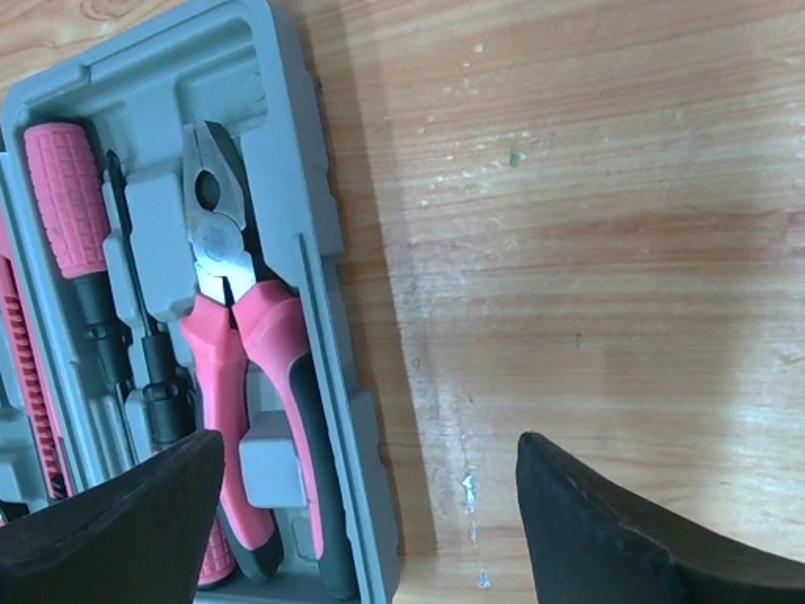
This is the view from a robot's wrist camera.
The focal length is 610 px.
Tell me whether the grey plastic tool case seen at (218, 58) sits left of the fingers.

yes

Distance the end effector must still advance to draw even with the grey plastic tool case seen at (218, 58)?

I'd say 11.3 cm.

